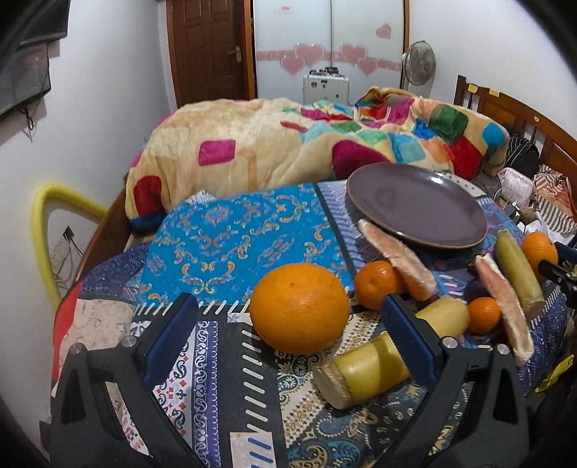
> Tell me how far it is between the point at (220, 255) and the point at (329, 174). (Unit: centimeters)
31.8
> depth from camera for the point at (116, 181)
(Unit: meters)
1.163
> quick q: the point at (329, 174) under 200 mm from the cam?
No.
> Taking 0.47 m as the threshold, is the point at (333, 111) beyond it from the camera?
Yes.
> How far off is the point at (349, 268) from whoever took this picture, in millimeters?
190
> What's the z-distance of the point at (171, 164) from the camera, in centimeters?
49.5
